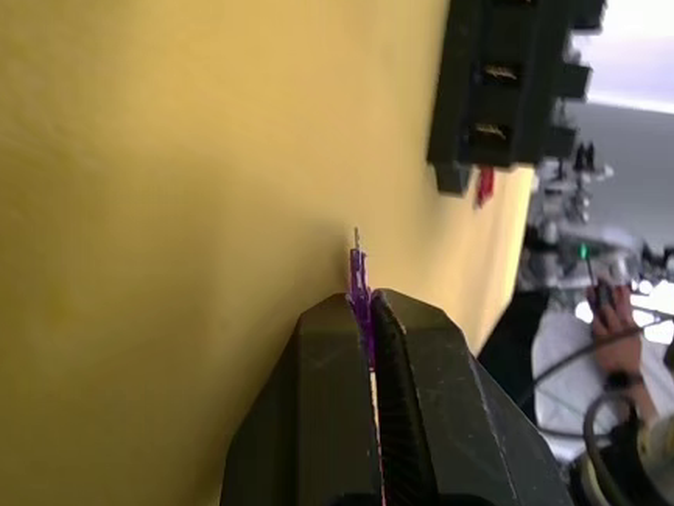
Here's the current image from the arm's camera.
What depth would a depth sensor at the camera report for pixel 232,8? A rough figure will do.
0.07 m
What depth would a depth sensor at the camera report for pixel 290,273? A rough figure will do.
0.09 m
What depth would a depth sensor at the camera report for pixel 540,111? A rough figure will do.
0.16 m
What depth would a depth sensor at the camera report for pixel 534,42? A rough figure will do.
0.16 m
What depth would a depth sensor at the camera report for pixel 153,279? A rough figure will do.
0.06 m
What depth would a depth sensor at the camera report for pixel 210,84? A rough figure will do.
0.07 m
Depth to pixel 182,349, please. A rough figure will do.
0.07 m
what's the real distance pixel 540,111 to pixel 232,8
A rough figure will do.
0.11 m
